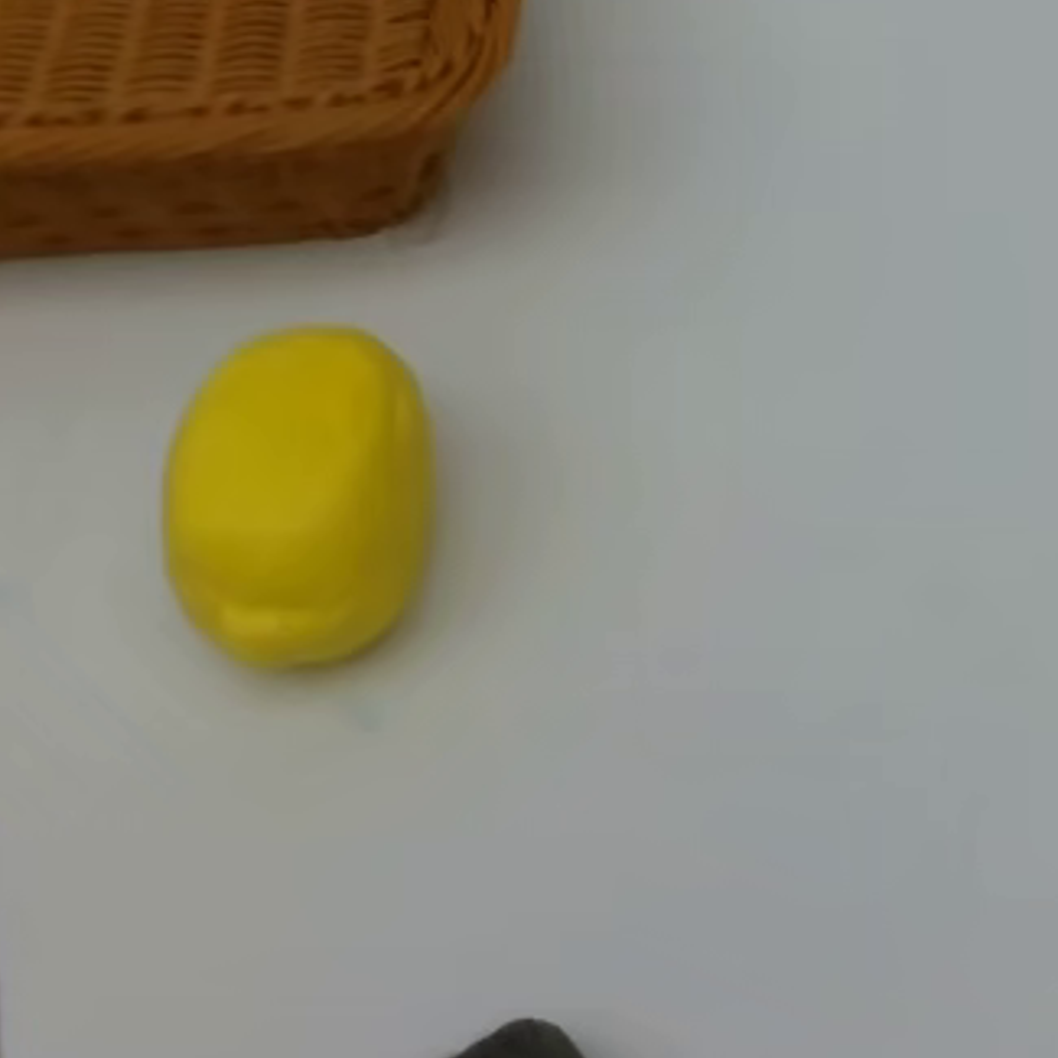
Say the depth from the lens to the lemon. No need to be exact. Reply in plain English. From the lens, the lemon is about 422 mm away.
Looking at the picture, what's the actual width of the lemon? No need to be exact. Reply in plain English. The lemon has a width of 59 mm.
